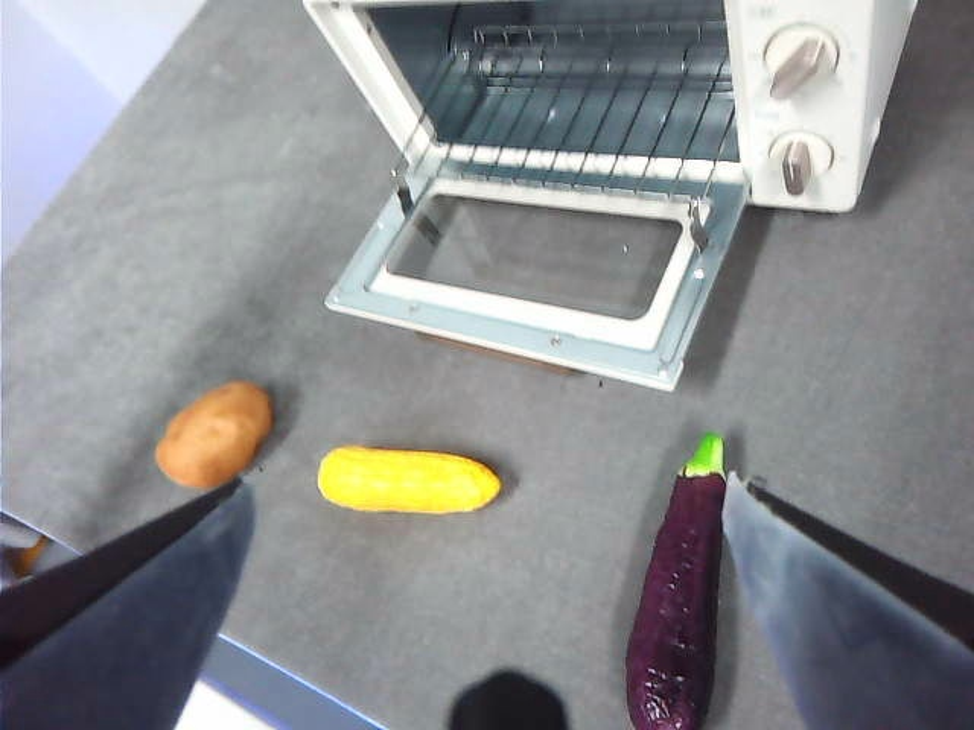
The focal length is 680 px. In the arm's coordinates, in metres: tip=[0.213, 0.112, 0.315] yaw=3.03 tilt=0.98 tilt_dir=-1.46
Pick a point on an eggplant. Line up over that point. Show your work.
Eggplant: pixel (674, 627)
Where the gripper would land: (653, 691)
Gap right in the picture ≈ 0.015 m
Gap up in the picture ≈ 0.030 m
Picture right, in the arm's axes = (cos(yaw), sin(yaw)) = (cos(3.03), sin(3.03)) = (-0.994, 0.111)
Picture up, in the arm's axes = (-sin(yaw), cos(yaw)) = (-0.111, -0.994)
Move = gap right × picture right + gap up × picture up = 0.015 × (-0.994, 0.111) + 0.030 × (-0.111, -0.994) = (-0.018, -0.028) m
Goal = tip + move = (0.213, 0.112) + (-0.018, -0.028) = (0.195, 0.084) m
Length of the move = √((-0.018)² + (-0.028)²) = 0.033 m
Lined up already (within 0.02 m)? 0.033 ≥ 0.02, so no
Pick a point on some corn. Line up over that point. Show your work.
Corn: pixel (373, 479)
Where the gripper would land: (653, 691)
Gap right in the picture ≈ -0.170 m
Gap up in the picture ≈ 0.133 m
Picture right, in the arm's axes = (cos(yaw), sin(yaw)) = (cos(3.03), sin(3.03)) = (-0.994, 0.111)
Picture up, in the arm's axes = (-sin(yaw), cos(yaw)) = (-0.111, -0.994)
Move = gap right × picture right + gap up × picture up = -0.170 × (-0.994, 0.111) + 0.133 × (-0.111, -0.994) = (0.154, -0.151) m
Goal = tip + move = (0.213, 0.112) + (0.154, -0.151) = (0.367, -0.039) m
Length of the move = √(0.154² + (-0.151)²) = 0.216 m
Lined up already (within 0.02 m)? 0.216 ≥ 0.02, so no
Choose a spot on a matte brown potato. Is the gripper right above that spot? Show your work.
Matte brown potato: pixel (210, 441)
Where the gripper would land: (653, 691)
Gap right in the picture ≈ -0.306 m
Gap up in the picture ≈ 0.177 m
Picture right, in the arm's axes = (cos(yaw), sin(yaw)) = (cos(3.03), sin(3.03)) = (-0.994, 0.111)
Picture up, in the arm's axes = (-sin(yaw), cos(yaw)) = (-0.111, -0.994)
Move = gap right × picture right + gap up × picture up = -0.306 × (-0.994, 0.111) + 0.177 × (-0.111, -0.994) = (0.285, -0.210) m
Goal = tip + move = (0.213, 0.112) + (0.285, -0.210) = (0.498, -0.098) m
Length of the move = √(0.285² + (-0.210)²) = 0.354 m
Lined up (within 0.02 m)? 0.354 ≥ 0.02, so no
